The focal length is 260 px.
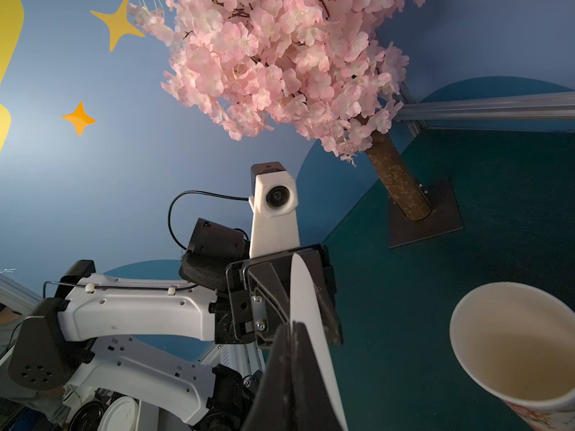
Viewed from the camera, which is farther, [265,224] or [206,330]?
[206,330]

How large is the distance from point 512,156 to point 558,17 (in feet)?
0.720

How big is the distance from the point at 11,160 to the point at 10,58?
19.1 centimetres

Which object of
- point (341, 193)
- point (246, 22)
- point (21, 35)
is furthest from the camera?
point (341, 193)

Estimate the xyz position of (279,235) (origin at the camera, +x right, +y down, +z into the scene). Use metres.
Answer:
(-0.008, 0.016, 0.234)

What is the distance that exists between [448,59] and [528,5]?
186mm

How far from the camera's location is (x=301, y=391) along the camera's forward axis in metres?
0.067

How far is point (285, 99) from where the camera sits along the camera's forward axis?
0.383 metres

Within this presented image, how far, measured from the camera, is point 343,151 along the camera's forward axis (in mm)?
461

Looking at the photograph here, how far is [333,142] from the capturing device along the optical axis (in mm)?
450

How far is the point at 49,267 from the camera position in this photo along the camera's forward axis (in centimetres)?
62.3

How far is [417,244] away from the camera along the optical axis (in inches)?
21.11

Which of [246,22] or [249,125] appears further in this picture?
[249,125]

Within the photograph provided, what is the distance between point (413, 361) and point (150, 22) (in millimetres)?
580

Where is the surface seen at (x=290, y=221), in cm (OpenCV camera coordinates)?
(0.3, 0.4, 23.2)

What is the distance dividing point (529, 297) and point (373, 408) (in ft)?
0.944

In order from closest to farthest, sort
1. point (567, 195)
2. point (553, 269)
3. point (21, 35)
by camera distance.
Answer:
point (553, 269), point (567, 195), point (21, 35)

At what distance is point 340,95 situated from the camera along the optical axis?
1.200 ft

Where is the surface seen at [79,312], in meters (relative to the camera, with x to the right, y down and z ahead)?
(-0.262, 0.113, 0.331)

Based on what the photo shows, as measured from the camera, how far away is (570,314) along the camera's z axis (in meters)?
0.196

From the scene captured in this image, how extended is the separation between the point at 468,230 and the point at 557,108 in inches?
9.65

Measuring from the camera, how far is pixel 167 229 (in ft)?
2.203
